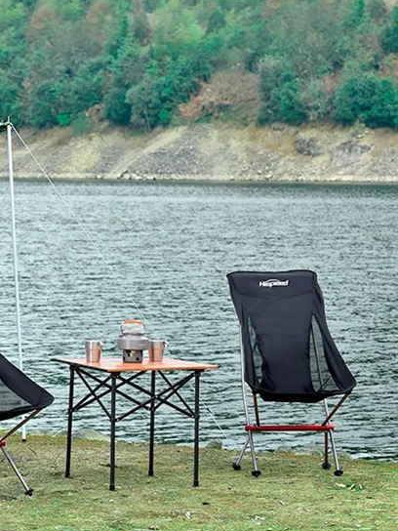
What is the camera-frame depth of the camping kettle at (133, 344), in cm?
1080.4
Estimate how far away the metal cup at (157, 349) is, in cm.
1082.7
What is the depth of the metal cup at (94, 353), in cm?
1094.4
